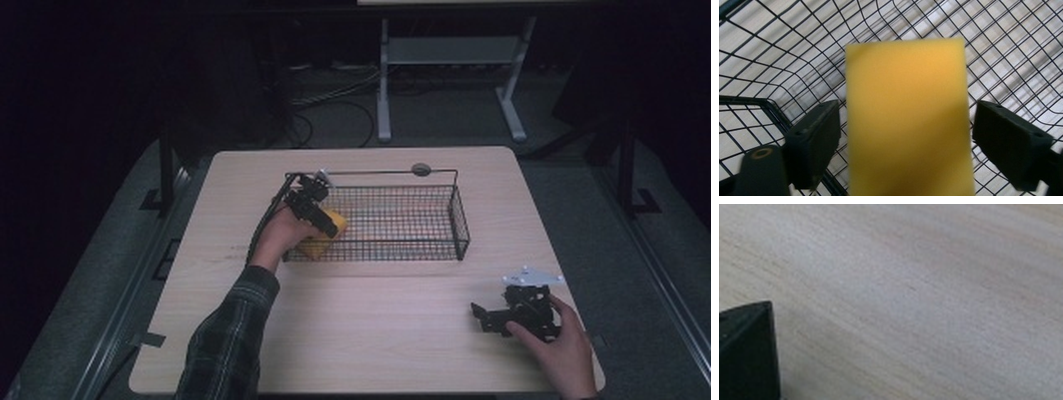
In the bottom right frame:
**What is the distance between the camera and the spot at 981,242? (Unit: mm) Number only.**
111

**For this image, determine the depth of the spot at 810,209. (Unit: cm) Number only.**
12.2

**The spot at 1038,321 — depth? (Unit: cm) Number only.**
10.0

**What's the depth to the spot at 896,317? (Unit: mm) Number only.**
105

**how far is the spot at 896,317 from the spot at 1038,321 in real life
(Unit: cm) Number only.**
3.4

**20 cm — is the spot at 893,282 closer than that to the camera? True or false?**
true

